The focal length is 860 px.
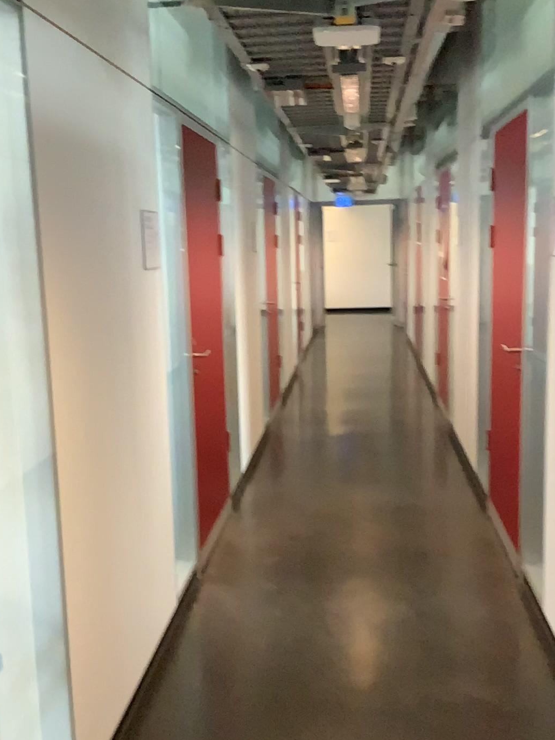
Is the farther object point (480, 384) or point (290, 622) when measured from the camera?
point (480, 384)

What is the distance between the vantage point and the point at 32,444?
2144mm

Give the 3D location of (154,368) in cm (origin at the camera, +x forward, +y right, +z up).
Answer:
(320, -46, 1)

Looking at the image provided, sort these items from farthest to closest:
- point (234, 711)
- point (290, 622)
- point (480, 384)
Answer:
point (480, 384), point (290, 622), point (234, 711)

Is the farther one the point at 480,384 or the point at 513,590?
the point at 480,384

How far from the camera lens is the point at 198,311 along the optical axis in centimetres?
415

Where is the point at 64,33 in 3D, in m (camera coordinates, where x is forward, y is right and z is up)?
(2.32, -0.57, 0.91)

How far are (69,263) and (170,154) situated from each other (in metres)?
1.44

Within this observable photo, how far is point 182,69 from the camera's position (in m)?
3.82

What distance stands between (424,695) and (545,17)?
245 centimetres

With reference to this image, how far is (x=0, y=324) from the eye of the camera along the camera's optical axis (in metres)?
1.89

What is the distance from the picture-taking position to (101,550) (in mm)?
2656

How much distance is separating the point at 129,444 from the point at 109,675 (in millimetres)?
735

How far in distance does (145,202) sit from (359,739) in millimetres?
1968

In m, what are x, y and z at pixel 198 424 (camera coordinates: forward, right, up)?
(4.17, -0.38, -0.27)

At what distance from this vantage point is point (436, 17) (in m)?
2.99

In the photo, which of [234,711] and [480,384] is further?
[480,384]

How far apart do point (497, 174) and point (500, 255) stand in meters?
0.41

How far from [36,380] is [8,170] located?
0.52m

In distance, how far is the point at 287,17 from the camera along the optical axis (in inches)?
116

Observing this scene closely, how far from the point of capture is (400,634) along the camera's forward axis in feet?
11.3

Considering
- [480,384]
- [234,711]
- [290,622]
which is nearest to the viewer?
[234,711]

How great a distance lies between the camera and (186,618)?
3660 millimetres
